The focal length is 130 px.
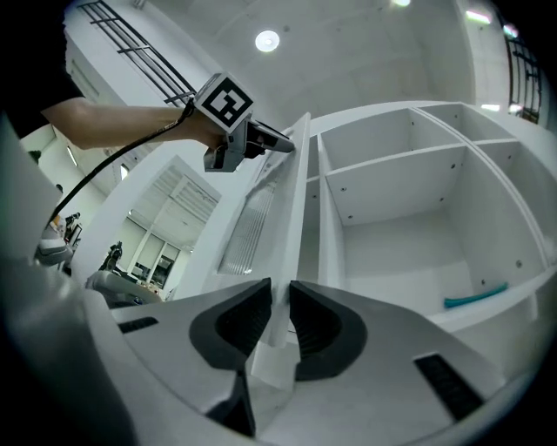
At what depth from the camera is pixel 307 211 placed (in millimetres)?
429

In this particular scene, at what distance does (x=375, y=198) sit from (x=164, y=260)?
740.0 cm

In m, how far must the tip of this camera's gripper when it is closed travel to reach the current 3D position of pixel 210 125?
0.24

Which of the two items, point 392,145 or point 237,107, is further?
point 392,145

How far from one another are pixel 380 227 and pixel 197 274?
1.20m

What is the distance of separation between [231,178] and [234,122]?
6.126ft

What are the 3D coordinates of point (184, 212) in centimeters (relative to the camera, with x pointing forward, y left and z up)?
(266.9, 222.7, 12.3)

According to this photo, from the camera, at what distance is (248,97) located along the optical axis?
0.14 meters

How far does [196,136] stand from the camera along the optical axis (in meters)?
0.18

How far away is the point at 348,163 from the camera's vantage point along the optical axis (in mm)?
561

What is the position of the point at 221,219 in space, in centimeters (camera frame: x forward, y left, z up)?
(122.7, 58.1, -0.8)

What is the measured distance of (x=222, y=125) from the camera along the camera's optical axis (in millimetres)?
155

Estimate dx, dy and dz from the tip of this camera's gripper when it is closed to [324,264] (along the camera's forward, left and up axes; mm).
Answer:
(80, -72, -16)

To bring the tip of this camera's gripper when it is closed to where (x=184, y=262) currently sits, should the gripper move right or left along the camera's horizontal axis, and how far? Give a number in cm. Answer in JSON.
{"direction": "left", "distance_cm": 454.5}

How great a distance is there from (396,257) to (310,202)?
1.023 ft

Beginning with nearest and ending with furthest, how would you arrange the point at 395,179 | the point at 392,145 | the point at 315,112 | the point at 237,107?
the point at 237,107
the point at 395,179
the point at 392,145
the point at 315,112

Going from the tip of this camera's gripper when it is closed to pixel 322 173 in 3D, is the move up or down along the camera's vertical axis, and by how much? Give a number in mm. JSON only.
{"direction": "up", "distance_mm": 166}

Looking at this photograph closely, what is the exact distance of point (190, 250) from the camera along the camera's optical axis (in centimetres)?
518.5

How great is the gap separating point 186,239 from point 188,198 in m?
2.94

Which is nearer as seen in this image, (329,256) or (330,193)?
(329,256)

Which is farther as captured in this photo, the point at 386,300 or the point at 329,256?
the point at 386,300

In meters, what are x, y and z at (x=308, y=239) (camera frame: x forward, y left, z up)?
(0.501, -0.108, -0.084)

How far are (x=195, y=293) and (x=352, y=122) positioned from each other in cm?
132.3

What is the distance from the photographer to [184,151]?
1.27 meters

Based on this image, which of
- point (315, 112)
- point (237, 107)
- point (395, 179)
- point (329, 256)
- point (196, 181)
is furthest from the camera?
point (315, 112)

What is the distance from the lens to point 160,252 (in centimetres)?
466.0

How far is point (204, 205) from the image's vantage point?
234.4 centimetres
